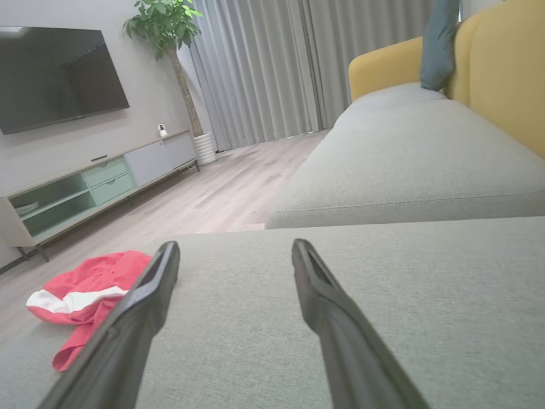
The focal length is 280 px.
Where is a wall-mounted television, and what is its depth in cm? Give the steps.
Pixel: (39, 74)
Opposite edges: (30, 27), (52, 124)
Apparent size = √((52 − 30)² + (124 − 27)²) = 99 px
Physical size ≈ 72.6 cm
Distance from the camera = focal length × physical size ÷ apparent size = 280 × 72.6 ÷ 99 = 205.3 cm
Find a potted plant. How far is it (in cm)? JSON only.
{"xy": [163, 23], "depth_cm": 291.0}
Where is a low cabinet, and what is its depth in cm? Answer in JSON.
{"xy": [95, 188], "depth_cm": 218.3}
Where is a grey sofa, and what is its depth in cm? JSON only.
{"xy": [408, 164], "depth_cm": 59.2}
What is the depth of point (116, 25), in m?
2.739
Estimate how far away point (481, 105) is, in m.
0.997
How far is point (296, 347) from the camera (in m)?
0.238
